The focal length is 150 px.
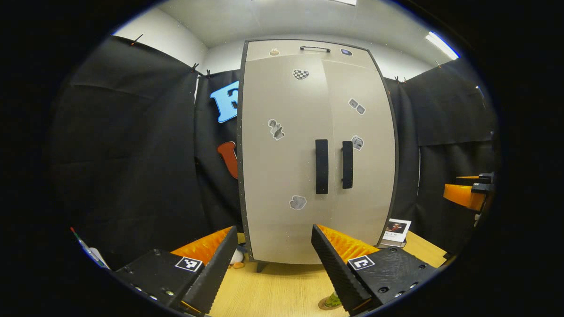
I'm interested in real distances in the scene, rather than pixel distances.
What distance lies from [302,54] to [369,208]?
0.620m

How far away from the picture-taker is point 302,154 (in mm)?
396

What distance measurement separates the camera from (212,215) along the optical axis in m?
1.054

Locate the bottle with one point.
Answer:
(334, 300)

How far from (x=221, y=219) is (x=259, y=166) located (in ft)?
3.108

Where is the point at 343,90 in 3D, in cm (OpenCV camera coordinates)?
(18.2, -22.9, 38.5)

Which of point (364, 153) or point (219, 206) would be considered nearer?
point (364, 153)

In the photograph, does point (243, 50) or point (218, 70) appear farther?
point (218, 70)

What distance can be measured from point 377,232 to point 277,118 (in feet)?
1.881

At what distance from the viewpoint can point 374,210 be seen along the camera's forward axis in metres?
0.407

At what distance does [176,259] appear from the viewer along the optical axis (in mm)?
56

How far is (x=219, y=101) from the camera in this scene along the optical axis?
0.994 m

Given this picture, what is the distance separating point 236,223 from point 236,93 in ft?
3.720

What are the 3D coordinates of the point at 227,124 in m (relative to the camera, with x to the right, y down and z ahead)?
(-0.391, -0.278, 1.020)

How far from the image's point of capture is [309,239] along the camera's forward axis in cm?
41.5

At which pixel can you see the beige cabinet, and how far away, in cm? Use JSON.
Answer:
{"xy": [303, 155], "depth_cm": 39.6}

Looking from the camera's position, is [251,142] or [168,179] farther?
[168,179]

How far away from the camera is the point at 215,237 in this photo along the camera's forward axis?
0.113m

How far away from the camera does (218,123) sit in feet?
3.339
